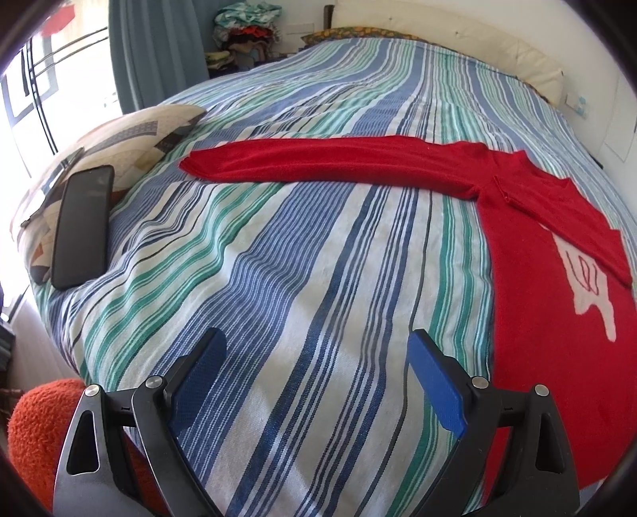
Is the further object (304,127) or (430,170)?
(304,127)

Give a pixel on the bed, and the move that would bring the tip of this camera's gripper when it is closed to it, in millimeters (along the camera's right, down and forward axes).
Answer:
(303, 278), offset (-8, -23, 34)

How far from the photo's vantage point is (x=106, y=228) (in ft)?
0.66

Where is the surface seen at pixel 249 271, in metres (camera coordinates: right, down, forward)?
(-0.045, 0.007, 0.166)

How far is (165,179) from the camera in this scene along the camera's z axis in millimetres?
266

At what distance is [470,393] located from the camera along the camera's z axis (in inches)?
2.43

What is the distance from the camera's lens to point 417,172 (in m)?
0.23

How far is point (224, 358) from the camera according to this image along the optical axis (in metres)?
0.11

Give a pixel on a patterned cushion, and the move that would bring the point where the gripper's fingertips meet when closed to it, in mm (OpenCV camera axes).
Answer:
(131, 135), offset (-289, -233, 138)

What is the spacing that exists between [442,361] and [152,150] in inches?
16.48

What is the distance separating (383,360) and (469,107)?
898 mm

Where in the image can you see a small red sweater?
(550, 318)

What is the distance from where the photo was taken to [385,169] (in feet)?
0.75

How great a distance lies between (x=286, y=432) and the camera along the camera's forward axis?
9.5cm

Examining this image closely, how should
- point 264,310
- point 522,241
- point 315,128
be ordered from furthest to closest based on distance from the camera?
point 315,128
point 522,241
point 264,310

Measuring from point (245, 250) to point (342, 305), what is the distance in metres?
0.09

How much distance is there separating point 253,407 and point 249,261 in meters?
0.10

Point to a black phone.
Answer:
(82,227)

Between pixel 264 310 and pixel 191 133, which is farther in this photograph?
pixel 191 133

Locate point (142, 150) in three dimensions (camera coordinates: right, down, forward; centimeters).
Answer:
(-25.7, -16.5, 27.1)

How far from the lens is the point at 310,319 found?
14.1 centimetres
